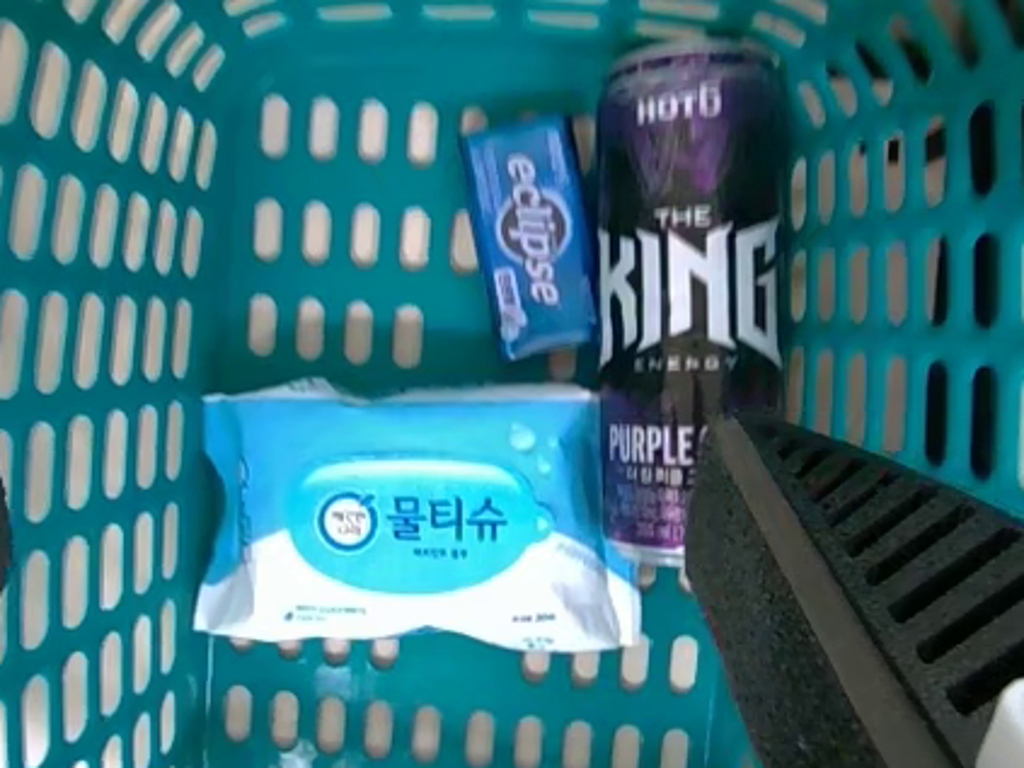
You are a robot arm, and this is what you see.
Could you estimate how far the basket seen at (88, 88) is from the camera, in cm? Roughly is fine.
25

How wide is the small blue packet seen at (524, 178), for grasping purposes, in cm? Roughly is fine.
4

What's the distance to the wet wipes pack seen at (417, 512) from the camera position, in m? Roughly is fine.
0.30

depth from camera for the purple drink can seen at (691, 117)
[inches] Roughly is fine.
11

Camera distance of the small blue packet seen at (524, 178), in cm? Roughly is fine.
31

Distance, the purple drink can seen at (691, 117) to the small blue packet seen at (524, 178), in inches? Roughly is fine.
2

